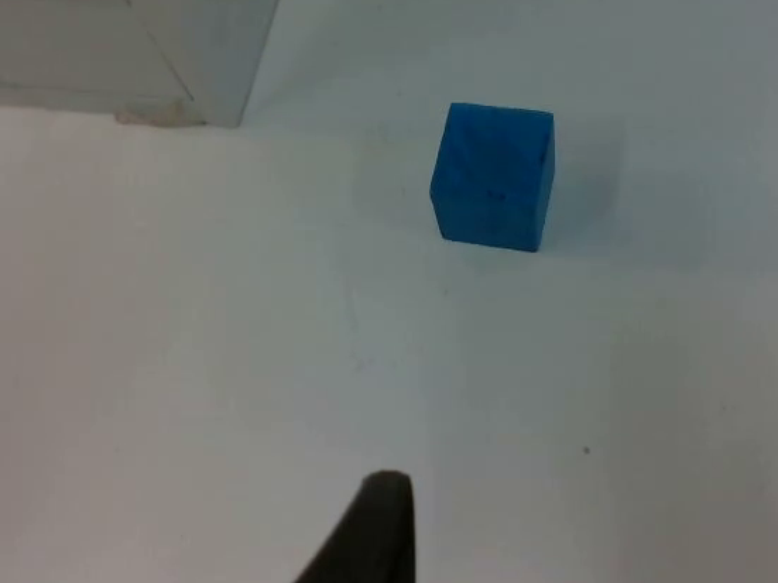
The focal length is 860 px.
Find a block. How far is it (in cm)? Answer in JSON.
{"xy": [493, 172], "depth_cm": 38.4}
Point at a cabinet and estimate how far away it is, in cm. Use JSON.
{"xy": [157, 20], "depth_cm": 39.6}
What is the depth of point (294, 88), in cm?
48.2
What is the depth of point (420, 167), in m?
0.453
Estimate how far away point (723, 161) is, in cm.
43.5
